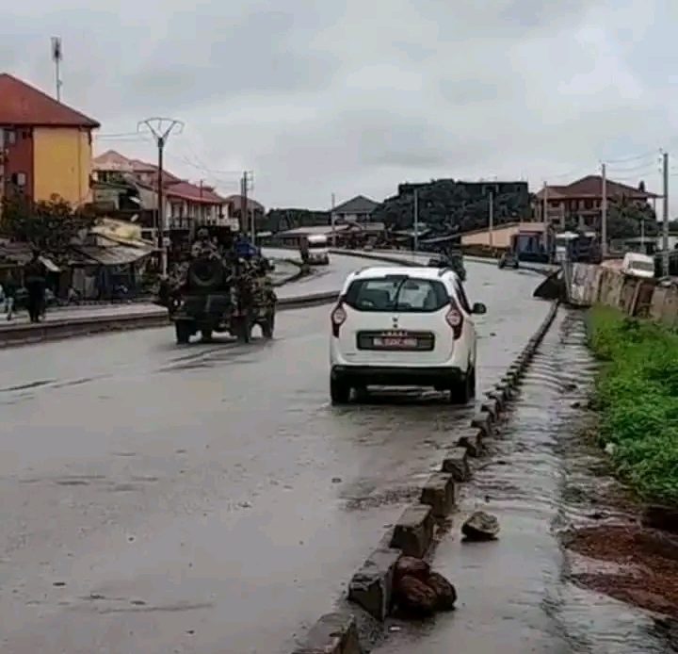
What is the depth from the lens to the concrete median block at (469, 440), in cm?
1443.4
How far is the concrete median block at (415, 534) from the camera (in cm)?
907.8
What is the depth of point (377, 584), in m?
7.621
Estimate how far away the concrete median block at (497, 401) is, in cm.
1953.9
